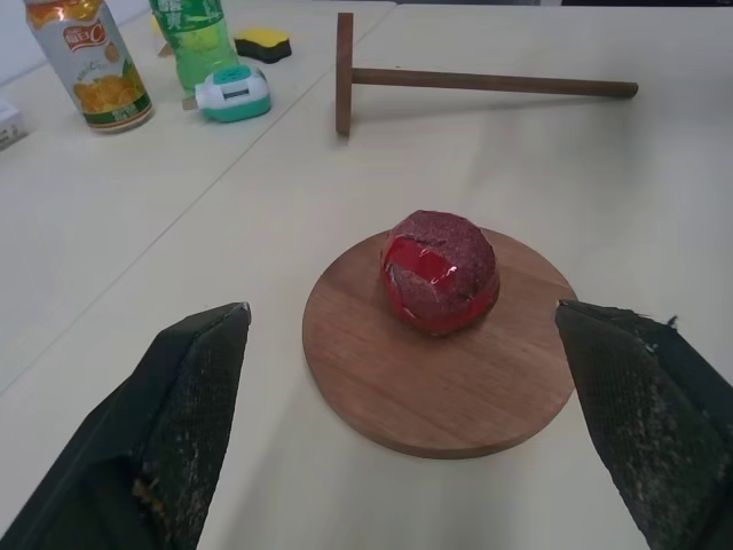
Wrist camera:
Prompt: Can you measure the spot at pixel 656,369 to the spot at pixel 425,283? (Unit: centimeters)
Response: 13 cm.

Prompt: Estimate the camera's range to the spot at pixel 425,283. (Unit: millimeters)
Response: 194 mm.

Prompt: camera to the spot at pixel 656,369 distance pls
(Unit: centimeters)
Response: 7 cm.

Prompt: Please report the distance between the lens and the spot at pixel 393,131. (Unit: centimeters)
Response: 38 cm.

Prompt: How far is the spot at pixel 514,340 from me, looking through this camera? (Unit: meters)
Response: 0.22 m.

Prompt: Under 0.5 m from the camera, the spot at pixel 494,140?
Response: Yes.

